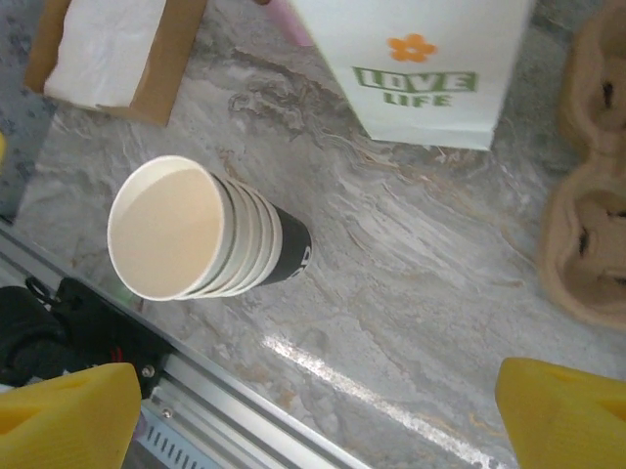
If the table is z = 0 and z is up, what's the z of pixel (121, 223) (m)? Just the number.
0.174
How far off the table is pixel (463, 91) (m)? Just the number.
0.114
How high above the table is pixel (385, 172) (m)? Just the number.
0.000
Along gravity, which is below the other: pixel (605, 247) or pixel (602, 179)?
pixel (605, 247)
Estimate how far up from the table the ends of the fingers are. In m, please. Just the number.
0.264
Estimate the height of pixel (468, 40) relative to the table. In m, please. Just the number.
0.166
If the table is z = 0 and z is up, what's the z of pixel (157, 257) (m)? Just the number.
0.162
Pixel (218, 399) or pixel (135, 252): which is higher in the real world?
pixel (135, 252)
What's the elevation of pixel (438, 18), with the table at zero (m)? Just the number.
0.184
